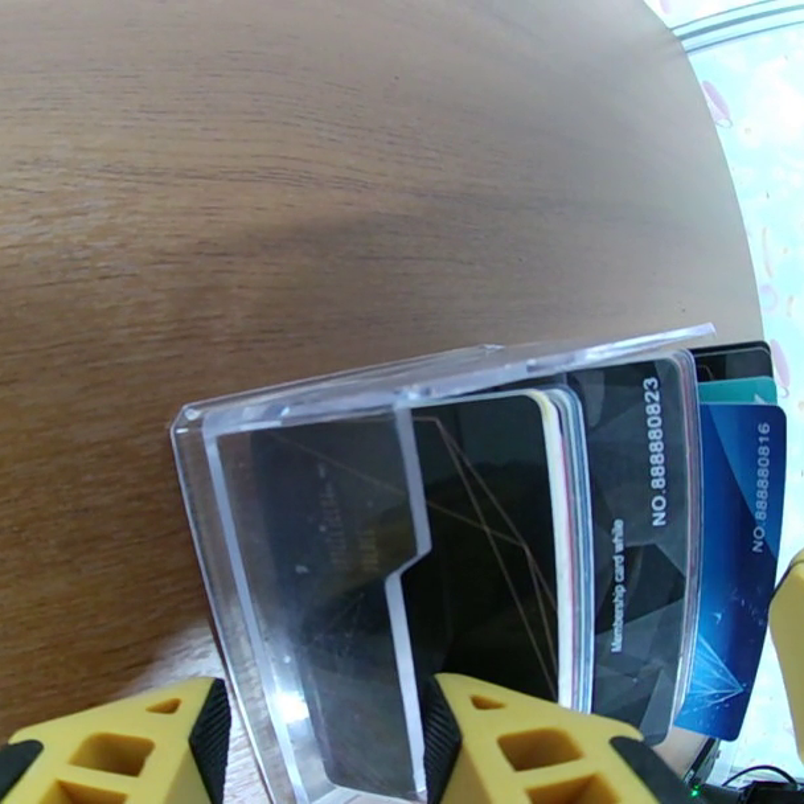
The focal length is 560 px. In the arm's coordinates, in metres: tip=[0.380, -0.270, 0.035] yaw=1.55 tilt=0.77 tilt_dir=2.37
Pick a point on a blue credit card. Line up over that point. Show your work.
Blue credit card: pixel (745, 437)
Going straight down, the gripper lands at: (325, 679)
Gap right in the image ≈ 0.074 m
Gap up in the image ≈ 0.045 m
Image right, in the arm's axes = (cos(yaw), sin(yaw)) = (cos(1.55), sin(1.55)) = (0.021, 1.000)
Image up, in the arm's axes = (-sin(yaw), cos(yaw)) = (-1.000, 0.021)
Move = gap right × image right + gap up × image up = 0.074 × (0.021, 1.000) + 0.045 × (-1.000, 0.021) = (-0.043, 0.075) m
New position = tip + move = (0.380, -0.270) + (-0.043, 0.075) = (0.337, -0.195) m
Distance to move = √((-0.043)² + 0.075²) = 0.086 m
Lined up to begin with (within 0.02 m)? 0.086 ≥ 0.02, so no
